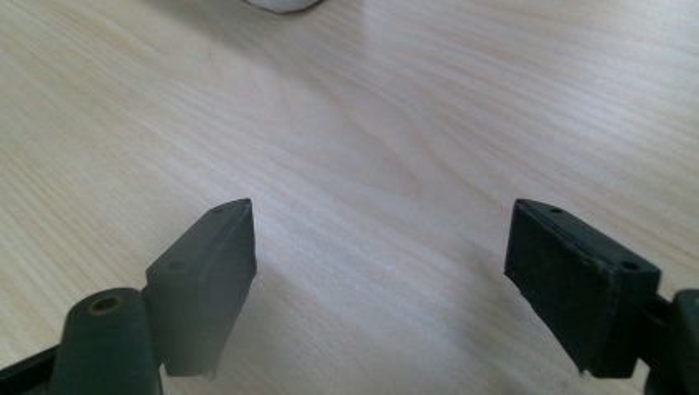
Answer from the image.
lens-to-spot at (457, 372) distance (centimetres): 10
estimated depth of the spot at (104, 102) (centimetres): 15
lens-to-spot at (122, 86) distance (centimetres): 15
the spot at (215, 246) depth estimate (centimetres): 7
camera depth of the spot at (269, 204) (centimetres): 13
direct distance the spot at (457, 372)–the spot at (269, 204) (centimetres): 8
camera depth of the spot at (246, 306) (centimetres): 11
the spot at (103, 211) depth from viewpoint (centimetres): 12
